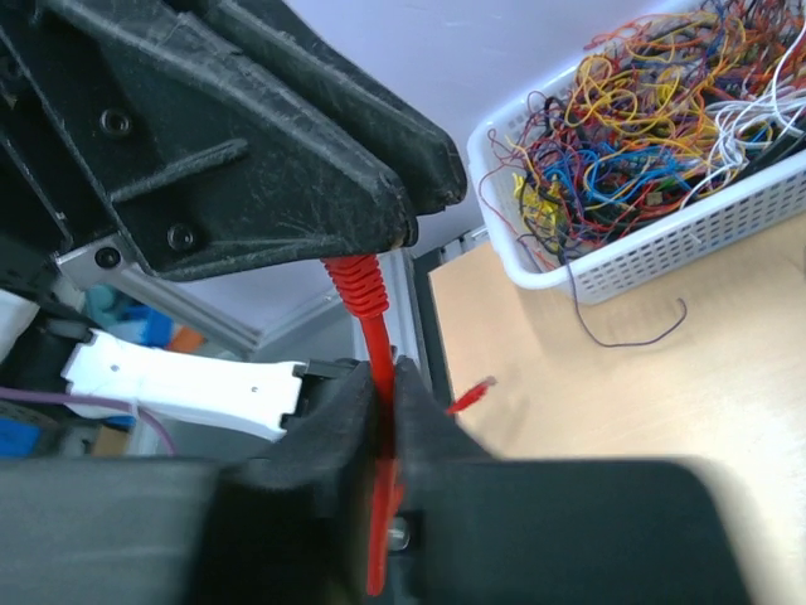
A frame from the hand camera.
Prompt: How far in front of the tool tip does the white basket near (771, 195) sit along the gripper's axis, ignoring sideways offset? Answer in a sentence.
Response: Projected onto the approach axis, the distance from the fingertips to the white basket near (771, 195) comes to 20.9 cm.

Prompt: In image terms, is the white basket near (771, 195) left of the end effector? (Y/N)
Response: N.

